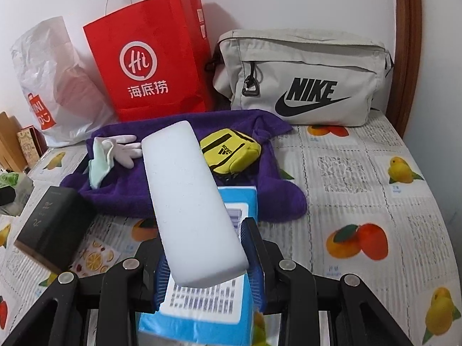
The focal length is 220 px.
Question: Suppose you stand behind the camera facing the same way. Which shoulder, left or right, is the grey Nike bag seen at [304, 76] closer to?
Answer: right

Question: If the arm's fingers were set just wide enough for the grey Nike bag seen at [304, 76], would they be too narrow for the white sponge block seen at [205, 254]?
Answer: no

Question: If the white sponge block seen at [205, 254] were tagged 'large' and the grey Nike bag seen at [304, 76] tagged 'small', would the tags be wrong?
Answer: yes

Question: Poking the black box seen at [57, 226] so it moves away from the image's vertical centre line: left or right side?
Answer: right

